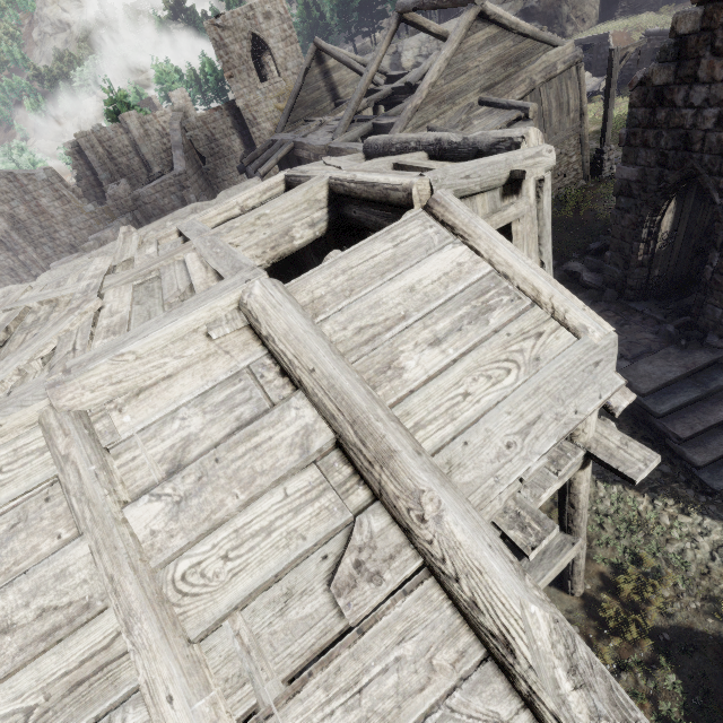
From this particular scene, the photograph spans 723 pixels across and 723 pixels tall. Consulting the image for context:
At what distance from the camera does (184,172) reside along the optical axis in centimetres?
2684

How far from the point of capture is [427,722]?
237 centimetres

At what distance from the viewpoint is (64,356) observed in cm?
363

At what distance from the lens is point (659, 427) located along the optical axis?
893 cm

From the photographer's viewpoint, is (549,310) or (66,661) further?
(549,310)

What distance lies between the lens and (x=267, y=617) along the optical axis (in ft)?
8.76

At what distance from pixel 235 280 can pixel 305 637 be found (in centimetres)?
324

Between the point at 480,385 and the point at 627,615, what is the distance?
24.7 feet

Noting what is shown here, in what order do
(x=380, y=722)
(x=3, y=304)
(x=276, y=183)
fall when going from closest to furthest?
(x=380, y=722) → (x=3, y=304) → (x=276, y=183)

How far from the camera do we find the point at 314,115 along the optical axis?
23.1 meters

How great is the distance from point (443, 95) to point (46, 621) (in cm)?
1562

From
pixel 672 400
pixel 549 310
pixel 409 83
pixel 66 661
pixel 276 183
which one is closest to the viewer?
pixel 66 661

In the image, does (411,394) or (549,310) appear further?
(549,310)

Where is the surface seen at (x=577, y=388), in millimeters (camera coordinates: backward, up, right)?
(-3365, -247, 2014)

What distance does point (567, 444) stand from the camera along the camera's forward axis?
15.3ft

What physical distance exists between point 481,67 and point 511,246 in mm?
12591

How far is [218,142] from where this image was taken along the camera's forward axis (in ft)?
99.9

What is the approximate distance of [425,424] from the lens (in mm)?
3270

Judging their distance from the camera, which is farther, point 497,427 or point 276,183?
point 276,183

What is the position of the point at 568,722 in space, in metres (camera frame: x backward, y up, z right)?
(-2.16, -2.16, 1.24)

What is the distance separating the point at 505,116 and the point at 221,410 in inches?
525

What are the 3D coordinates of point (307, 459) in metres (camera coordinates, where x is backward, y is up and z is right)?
(-3.06, -0.83, -0.45)

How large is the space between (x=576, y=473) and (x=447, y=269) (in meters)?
3.49
